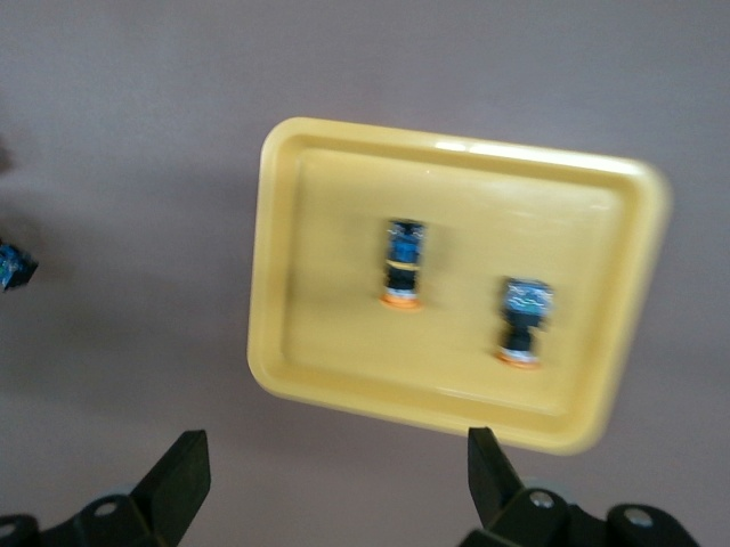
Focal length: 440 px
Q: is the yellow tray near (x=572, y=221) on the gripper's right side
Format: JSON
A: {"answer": true}
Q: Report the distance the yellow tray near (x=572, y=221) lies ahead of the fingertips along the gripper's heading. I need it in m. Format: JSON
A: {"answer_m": 0.226}
